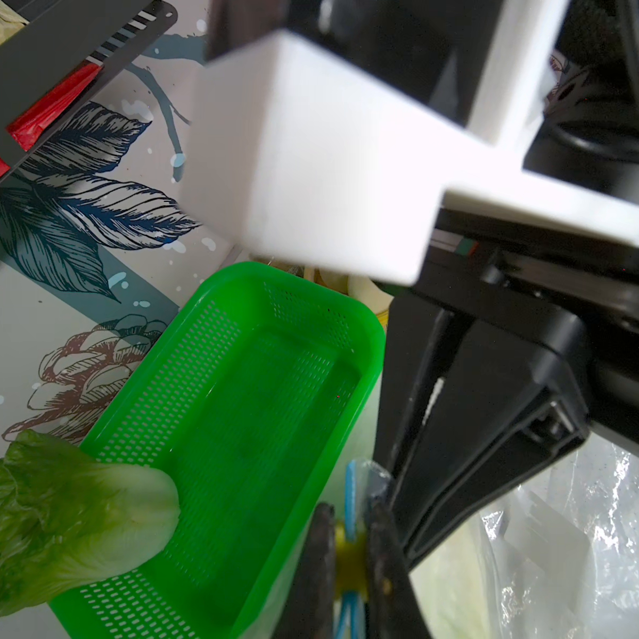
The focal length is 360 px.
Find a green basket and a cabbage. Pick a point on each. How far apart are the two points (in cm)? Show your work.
Green basket: at (235, 409), depth ~ 48.1 cm
Cabbage: at (65, 520), depth ~ 30.2 cm
Gap in the image plane ~ 10.1 cm
Depth gap = 48.1 - 30.2 = 17.9 cm
Total distance = sqrt(gap in the image plane**2 + depth gap**2) = sqrt(10.1**2 + 17.9**2) = 20.6 cm
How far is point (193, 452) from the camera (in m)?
0.465
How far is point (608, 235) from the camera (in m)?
0.082
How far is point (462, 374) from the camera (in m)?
0.094
